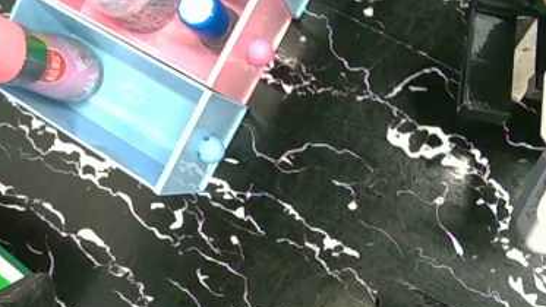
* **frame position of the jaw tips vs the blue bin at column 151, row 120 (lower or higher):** lower
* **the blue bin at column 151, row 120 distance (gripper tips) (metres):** 0.316
